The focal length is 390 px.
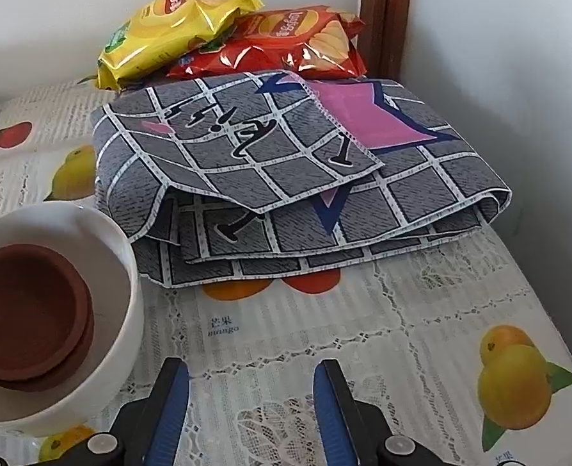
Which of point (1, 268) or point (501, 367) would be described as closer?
point (1, 268)

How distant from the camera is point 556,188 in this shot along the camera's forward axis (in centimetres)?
32.7

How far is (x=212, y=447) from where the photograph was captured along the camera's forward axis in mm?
161

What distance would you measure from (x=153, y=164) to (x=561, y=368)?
26.8 centimetres

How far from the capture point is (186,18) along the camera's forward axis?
12.82 inches

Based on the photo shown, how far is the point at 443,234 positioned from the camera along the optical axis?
0.778ft

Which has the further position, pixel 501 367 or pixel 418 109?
pixel 418 109

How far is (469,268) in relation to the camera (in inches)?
9.59

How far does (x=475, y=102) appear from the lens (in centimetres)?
41.6

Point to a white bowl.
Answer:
(116,321)

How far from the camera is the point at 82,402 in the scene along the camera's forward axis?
0.12 metres

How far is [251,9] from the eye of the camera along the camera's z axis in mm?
311

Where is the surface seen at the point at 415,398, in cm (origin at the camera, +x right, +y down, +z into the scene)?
(6.8, 8.3, 18.3)

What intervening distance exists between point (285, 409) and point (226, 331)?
5.4 cm

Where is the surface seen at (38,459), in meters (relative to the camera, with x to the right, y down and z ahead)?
(-0.123, 0.112, 0.144)

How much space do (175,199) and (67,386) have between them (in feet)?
0.42

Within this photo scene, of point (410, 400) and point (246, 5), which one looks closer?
point (410, 400)

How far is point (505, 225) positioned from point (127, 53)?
449mm

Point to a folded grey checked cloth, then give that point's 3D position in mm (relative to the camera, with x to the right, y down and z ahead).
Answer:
[295, 180], at (6, -33, 244)
